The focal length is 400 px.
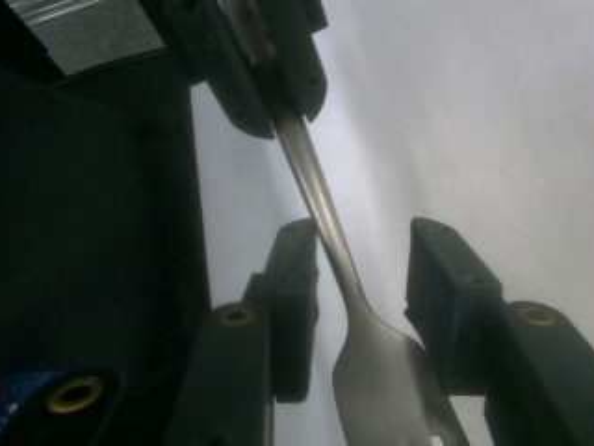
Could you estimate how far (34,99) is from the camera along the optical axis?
0.227m

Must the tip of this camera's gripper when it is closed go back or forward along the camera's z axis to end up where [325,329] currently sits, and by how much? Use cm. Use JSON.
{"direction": "forward", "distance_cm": 3.7}

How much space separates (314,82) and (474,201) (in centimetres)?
8.3

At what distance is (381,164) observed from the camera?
16.1 centimetres

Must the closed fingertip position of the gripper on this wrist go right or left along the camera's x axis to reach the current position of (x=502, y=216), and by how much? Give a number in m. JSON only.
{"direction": "right", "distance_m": 0.059}

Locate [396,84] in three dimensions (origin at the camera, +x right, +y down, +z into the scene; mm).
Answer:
(43, -59, 169)

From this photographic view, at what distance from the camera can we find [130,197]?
21.1 cm

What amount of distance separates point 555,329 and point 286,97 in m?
0.079

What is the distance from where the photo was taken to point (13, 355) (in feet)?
0.558

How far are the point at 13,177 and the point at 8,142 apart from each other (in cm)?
2.0

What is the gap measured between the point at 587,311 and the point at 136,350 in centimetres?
18.2

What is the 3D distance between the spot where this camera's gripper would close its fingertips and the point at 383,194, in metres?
0.052

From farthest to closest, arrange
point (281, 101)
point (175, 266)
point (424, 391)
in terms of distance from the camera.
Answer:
1. point (175, 266)
2. point (281, 101)
3. point (424, 391)

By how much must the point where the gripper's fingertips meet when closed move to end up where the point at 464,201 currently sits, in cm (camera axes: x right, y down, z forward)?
(4.6, -1.5, 3.8)

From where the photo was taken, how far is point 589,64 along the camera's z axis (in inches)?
5.97

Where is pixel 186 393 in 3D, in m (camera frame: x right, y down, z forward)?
(-0.014, 0.023, 0.054)

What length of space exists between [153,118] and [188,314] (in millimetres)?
138

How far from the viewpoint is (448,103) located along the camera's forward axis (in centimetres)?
16.1

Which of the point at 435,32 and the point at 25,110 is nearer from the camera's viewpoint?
the point at 435,32

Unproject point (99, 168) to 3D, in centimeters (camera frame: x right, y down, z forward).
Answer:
(-10.2, -2.8, 21.7)

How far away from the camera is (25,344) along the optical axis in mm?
174

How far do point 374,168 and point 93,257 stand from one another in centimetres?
13.4

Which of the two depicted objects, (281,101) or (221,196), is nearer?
(281,101)

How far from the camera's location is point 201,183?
0.583 ft

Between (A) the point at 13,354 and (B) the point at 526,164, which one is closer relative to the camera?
(B) the point at 526,164

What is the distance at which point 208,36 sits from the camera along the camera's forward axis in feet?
0.280

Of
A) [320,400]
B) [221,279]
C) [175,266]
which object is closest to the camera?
[320,400]
